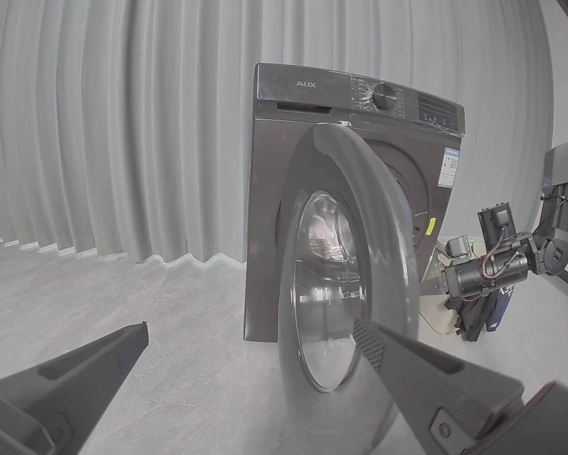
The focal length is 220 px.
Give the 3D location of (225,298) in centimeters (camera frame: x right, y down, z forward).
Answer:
(-24.7, 31.2, 92.2)

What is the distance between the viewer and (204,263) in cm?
113.7

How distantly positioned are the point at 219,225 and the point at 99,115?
0.834 m

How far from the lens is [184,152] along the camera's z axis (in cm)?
91.3

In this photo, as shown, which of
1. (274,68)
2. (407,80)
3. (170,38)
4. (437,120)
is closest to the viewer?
(274,68)

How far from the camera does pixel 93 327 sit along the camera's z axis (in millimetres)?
604

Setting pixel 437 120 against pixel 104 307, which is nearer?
pixel 437 120

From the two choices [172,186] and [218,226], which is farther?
[218,226]

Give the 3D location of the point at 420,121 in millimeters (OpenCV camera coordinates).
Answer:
(346, -253, 477)

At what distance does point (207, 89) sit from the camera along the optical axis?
826 millimetres

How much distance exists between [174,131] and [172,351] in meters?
0.920

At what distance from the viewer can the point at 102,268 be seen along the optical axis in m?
0.920

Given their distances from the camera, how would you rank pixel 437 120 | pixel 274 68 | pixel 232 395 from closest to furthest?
pixel 274 68, pixel 437 120, pixel 232 395

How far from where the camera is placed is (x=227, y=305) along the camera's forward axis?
881 millimetres

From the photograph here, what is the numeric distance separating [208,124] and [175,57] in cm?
36.6

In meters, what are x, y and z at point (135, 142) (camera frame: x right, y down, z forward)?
(-0.685, -0.401, 0.844)

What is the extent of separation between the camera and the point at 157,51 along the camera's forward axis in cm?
68.1

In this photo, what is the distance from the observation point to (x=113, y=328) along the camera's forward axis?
63.7 centimetres

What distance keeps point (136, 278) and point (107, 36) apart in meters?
1.211

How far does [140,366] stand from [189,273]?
21.17 inches

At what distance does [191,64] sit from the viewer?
2.445ft

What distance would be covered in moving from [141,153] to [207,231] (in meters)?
0.511

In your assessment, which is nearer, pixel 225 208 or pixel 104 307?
pixel 104 307
